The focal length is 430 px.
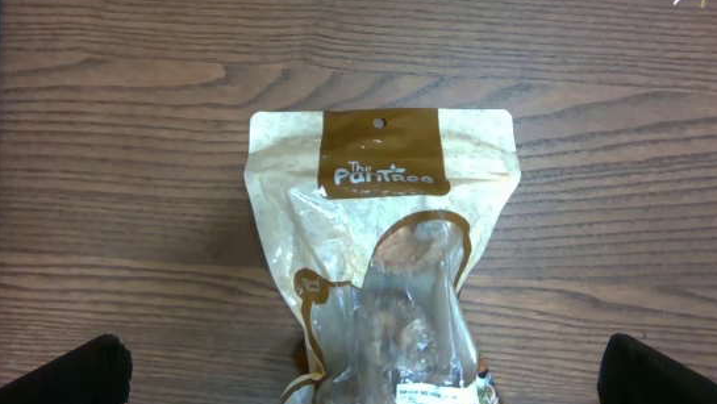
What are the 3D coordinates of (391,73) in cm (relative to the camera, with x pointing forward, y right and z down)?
(26.0, 2.0, -7.8)

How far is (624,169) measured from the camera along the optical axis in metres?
0.260

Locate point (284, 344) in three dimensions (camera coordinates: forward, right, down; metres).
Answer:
(0.258, -0.045, 0.086)

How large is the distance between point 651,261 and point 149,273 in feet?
1.006

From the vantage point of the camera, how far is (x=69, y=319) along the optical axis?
0.845ft

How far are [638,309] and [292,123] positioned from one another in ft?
0.784

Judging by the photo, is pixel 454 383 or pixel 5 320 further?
pixel 5 320

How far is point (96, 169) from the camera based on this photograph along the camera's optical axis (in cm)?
25.9

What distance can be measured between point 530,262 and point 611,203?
0.061 meters

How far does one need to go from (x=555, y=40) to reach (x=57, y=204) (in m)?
0.321

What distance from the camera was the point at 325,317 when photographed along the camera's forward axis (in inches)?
9.44

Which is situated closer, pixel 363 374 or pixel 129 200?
pixel 363 374

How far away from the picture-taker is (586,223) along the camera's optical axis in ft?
0.851

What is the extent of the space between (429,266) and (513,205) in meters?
0.070

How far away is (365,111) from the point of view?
258mm

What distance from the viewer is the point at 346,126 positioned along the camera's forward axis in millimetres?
251

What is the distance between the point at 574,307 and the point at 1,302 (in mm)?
351

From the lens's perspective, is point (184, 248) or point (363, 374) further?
point (184, 248)

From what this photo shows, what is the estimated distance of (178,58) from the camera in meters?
0.260

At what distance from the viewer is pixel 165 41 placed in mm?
260

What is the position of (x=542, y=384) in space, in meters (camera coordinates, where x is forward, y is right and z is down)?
(0.259, 0.112, 0.112)
